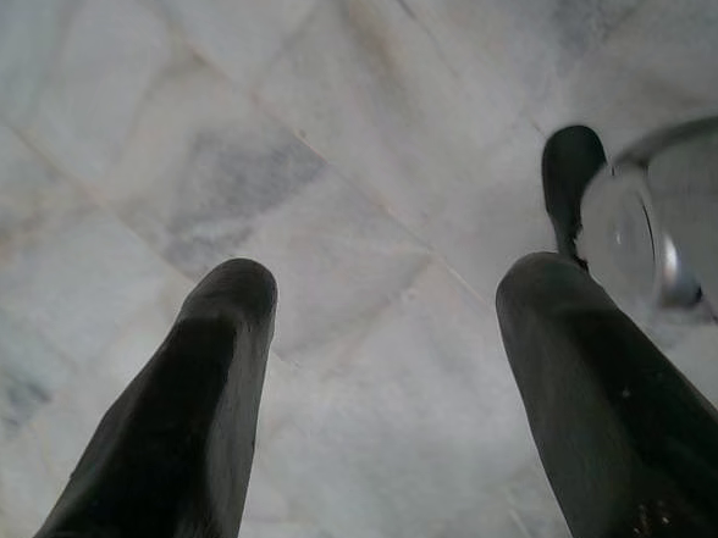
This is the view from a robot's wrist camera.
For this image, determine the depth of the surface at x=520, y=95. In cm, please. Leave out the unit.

56

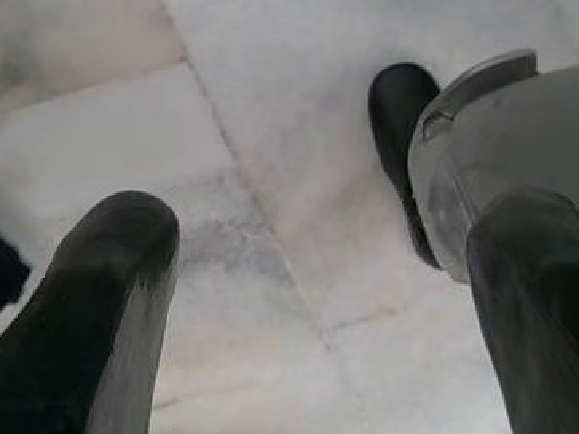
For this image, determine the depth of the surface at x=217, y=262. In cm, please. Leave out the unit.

62

